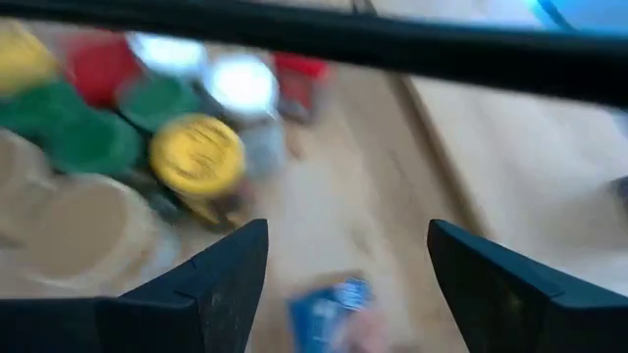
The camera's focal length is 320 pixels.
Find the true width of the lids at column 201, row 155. 5.5 centimetres
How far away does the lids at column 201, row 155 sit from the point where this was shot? 18.8 centimetres
